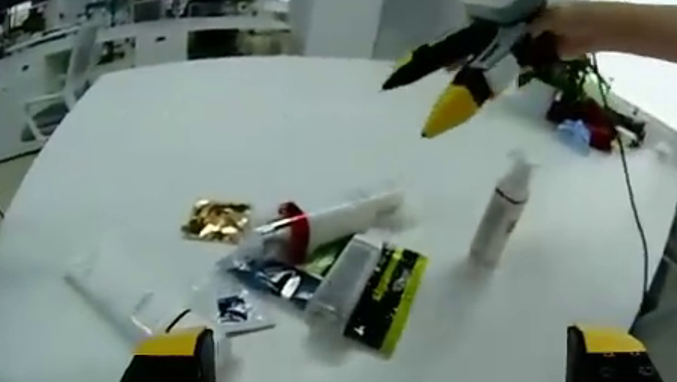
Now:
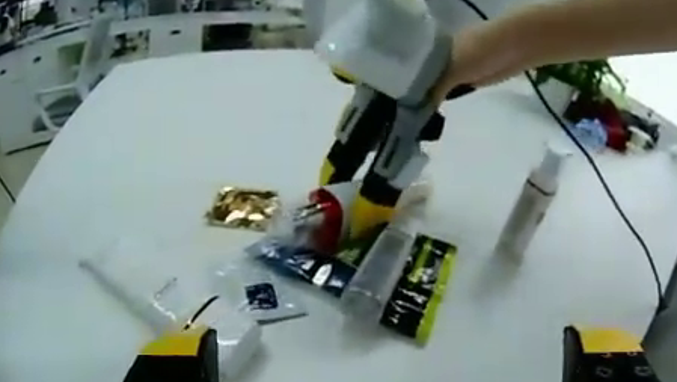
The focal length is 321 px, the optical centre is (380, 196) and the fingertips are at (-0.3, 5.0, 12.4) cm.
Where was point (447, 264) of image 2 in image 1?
[415, 274]
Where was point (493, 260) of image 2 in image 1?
[463, 269]
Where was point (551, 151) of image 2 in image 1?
[520, 161]
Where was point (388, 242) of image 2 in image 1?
[353, 254]
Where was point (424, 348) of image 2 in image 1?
[390, 358]
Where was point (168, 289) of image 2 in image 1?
[144, 303]
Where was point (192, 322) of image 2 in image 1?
[165, 334]
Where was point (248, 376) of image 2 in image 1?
out of view
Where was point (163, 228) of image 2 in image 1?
[142, 243]
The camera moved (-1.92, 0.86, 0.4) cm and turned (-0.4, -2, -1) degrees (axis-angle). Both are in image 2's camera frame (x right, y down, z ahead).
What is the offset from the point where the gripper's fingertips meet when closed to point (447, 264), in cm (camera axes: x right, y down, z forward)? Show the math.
Match in image 1: (415, 274)
Lens distortion: small
Without the rotation = (415, 274) rotated by (0.4, 2, 1) degrees = (425, 273)
Shift in x = 425 - 447 = -22 px
Pixels from centre = 425 - 380 = 45 px
Depth = (focal length * move right - pixels from centre * move ahead) / shift = (321 * (-1.92) - 45 * 0.4) / (-22) = (-616.32 - 18) / (-22) = -634.32 / (-22) = 28.8 cm
Right of the camera ~ 6.2 cm
Down from the camera ~ 6.4 cm
From the fingertips = (right, down, depth) - fingertips = (6.2, 6.4, 28.8) - (-0.3, 5.0, 12.4) = (6.5, 1.4, 16.4) cm
Between the fingers? no
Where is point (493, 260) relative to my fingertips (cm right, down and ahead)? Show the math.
Match in image 1: (463, 269)
Lens distortion: too large to triangulate
Depth ~ 30.1 cm
Right of the camera ~ 11.3 cm
Down from the camera ~ 6.4 cm
From the fingertips = (right, down, depth) - fingertips = (11.3, 6.4, 30.1) - (-0.3, 5.0, 12.4) = (11.6, 1.4, 17.7) cm
Between the fingers? no
